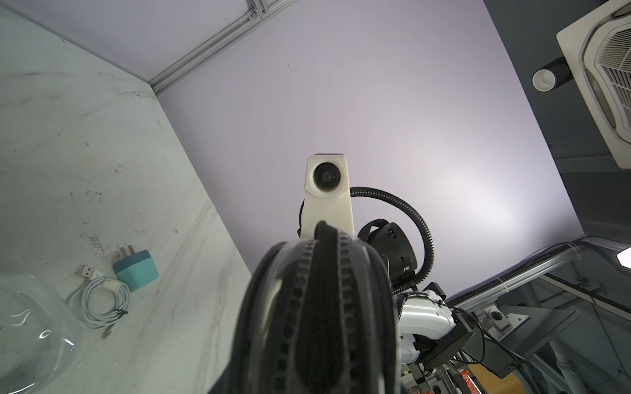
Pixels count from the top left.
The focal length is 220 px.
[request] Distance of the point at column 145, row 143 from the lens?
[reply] 50.7 centimetres
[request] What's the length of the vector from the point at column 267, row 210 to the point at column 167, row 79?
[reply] 48.3 centimetres
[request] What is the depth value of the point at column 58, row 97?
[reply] 36.3 centimetres
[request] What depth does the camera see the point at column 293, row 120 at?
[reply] 68.6 centimetres
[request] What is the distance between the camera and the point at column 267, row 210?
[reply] 71.6 centimetres
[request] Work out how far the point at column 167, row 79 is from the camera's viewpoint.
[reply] 68.1 centimetres
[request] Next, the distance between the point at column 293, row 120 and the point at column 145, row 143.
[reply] 38.6 centimetres
